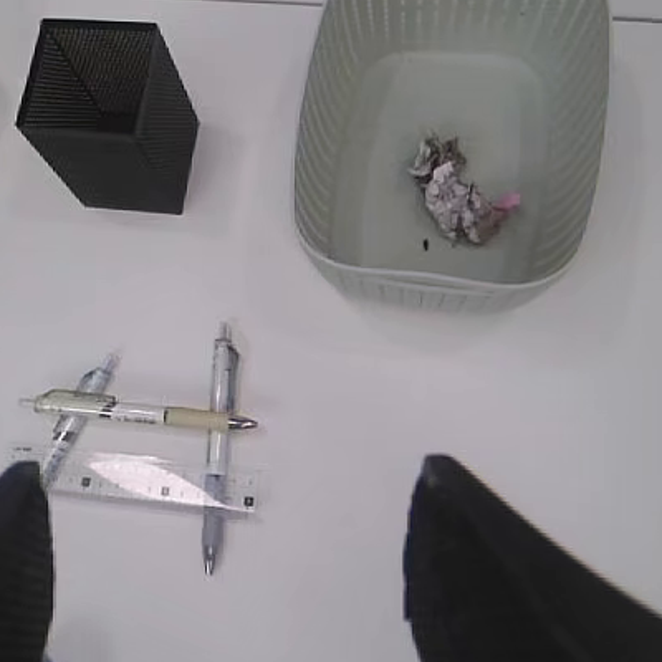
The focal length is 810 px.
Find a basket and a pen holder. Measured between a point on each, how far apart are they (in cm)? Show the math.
Basket: at (484, 52), depth: about 53.4 cm
Pen holder: at (105, 111), depth: about 56.0 cm
Offset across the image: about 25.4 cm
Depth offset = 56.0 - 53.4 = 2.6 cm
Straight-line distance = sqrt(offset across the image^2 + depth offset^2) = sqrt(25.4^2 + 2.6^2) = 25.5 cm
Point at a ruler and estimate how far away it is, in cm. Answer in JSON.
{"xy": [153, 482], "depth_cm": 48.9}
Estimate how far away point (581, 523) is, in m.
0.446
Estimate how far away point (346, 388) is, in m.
0.491
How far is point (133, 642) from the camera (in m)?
0.471
